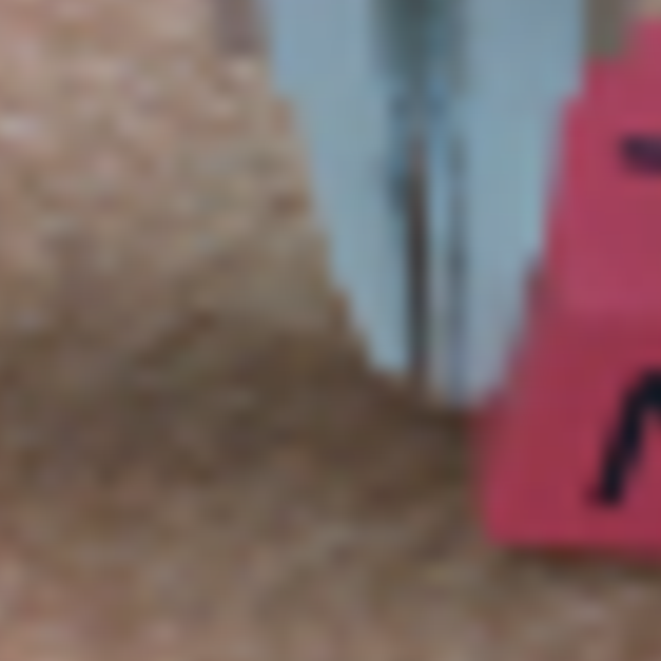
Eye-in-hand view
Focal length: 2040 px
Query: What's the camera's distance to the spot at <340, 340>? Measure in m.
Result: Its depth is about 0.208 m.
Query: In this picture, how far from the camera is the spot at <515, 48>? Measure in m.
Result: It's 0.213 m away.
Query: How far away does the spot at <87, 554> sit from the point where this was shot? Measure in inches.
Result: Approximately 7.6 in.
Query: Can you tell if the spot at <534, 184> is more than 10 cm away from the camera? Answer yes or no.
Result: yes
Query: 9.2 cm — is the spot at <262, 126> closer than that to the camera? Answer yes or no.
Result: no
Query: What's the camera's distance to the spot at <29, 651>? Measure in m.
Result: Its depth is about 0.188 m.
